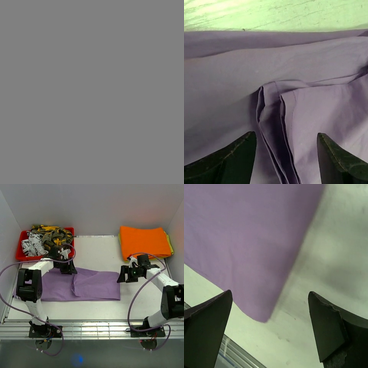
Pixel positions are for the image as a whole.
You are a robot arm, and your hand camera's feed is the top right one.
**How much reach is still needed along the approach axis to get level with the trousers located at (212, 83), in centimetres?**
I'd say 2.1 centimetres.

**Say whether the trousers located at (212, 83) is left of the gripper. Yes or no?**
Yes.

